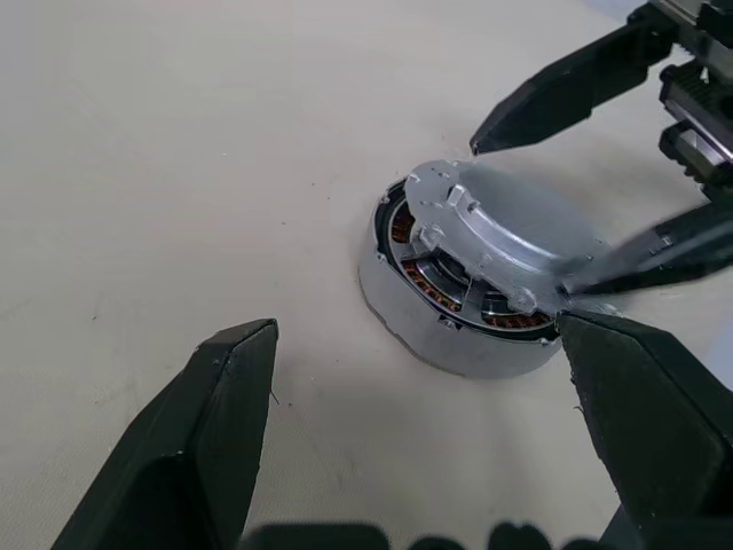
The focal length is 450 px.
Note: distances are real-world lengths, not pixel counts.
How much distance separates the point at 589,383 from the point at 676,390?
25 millimetres

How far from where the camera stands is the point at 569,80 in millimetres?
164

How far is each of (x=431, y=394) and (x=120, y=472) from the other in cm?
12.1

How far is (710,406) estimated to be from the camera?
0.061 metres

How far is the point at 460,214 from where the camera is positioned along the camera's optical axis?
0.544 ft

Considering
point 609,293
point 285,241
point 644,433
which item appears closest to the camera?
point 644,433

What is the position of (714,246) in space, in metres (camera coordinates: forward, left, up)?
(0.121, -0.094, 0.008)

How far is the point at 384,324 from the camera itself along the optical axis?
6.96 inches

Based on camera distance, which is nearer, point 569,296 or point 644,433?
point 644,433

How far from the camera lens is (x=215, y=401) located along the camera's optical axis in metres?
0.067

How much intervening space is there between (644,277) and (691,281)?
0.014 m

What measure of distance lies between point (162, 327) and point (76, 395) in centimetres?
3.2

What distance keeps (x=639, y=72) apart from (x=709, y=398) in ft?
0.490

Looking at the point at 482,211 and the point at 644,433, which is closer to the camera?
the point at 644,433

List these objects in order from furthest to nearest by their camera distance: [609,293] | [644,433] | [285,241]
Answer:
[285,241] → [609,293] → [644,433]

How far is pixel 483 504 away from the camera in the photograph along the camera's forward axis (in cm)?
14.1

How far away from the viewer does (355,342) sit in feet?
0.555

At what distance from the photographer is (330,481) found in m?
0.131

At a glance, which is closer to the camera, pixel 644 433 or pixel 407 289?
pixel 644 433

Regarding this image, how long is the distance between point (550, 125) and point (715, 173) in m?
0.056

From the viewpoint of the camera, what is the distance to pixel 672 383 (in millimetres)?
66

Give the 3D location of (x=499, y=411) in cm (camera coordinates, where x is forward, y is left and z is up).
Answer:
(16.7, -4.9, -5.0)

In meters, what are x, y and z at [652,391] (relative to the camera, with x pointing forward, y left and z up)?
(0.070, -0.044, -0.018)
